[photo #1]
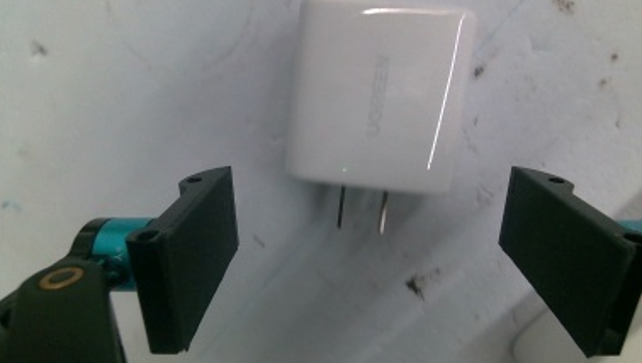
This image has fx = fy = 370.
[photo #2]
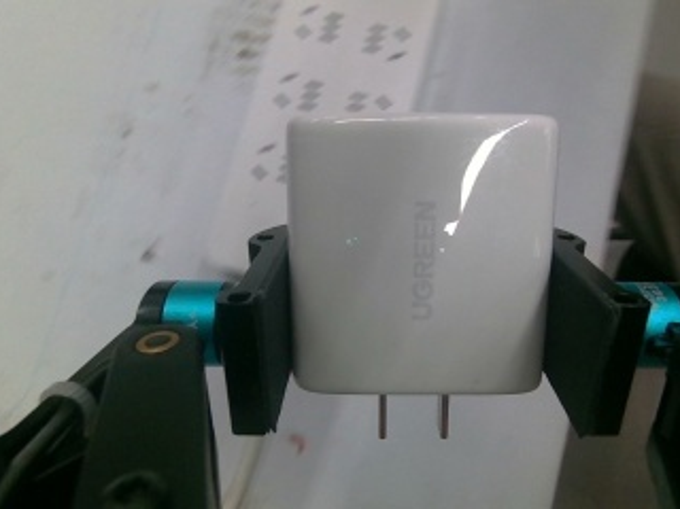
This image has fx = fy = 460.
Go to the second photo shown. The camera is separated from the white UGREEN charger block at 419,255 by 0.09 meters.
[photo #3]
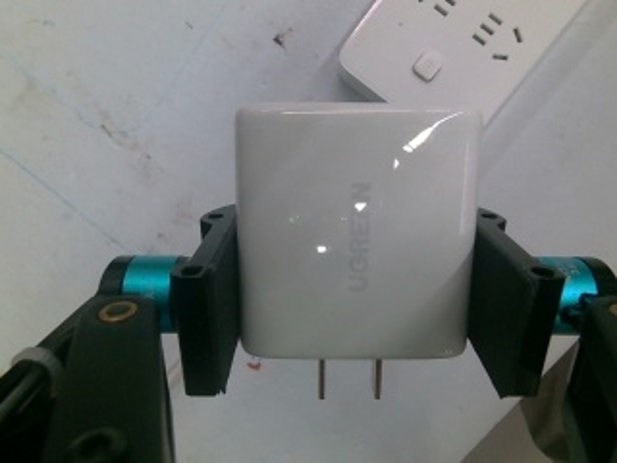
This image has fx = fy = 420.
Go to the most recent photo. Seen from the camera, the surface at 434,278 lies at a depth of 0.09 meters.
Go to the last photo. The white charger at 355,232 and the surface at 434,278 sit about 0.02 meters from each other.
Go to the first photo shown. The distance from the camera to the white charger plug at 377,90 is 0.09 meters.
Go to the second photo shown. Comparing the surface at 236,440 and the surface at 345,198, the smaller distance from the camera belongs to the surface at 345,198.
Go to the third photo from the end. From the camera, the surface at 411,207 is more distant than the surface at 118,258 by 0.05 meters.
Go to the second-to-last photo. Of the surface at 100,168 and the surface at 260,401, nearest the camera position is the surface at 260,401.
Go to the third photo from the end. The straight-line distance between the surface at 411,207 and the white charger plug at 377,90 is 0.05 meters.
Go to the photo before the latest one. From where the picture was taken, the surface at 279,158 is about 0.25 meters away.
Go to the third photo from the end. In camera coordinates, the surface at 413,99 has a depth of 0.09 meters.
